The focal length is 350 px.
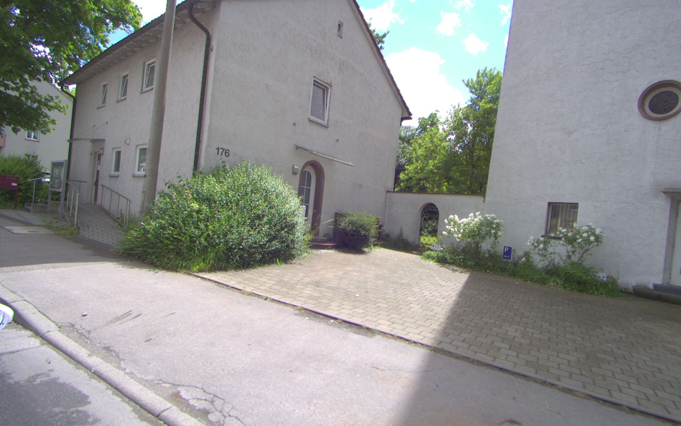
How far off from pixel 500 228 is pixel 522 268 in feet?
4.99

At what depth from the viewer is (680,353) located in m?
4.74

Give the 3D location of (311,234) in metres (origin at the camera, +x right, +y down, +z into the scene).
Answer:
(-0.89, 0.33, 10.28)

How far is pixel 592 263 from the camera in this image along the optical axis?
9813mm

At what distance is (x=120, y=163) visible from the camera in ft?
41.8

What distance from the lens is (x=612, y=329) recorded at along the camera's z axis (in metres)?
5.51

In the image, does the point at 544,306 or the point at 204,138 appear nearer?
the point at 544,306

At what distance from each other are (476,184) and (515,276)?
4.99 metres

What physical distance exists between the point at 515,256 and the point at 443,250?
8.02 ft

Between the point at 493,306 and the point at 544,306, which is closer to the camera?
the point at 493,306

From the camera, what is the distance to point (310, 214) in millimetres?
12378

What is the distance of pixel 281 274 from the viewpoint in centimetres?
699

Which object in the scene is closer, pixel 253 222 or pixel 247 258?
pixel 247 258

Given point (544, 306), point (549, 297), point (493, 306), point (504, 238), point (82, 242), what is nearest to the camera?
point (493, 306)

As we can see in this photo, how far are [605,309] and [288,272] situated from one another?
6.42 m

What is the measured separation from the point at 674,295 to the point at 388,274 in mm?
6808

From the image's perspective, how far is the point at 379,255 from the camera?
11.3 m

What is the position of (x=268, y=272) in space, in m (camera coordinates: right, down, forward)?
(-1.48, 0.97, 7.00)

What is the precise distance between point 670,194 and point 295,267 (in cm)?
938

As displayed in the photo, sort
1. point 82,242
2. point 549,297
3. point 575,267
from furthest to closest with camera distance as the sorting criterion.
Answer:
point 575,267
point 82,242
point 549,297

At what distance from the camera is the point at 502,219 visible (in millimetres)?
11840

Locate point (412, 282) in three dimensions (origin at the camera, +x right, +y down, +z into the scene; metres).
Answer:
(1.52, 1.24, 7.54)

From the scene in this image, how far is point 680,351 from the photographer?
477 centimetres
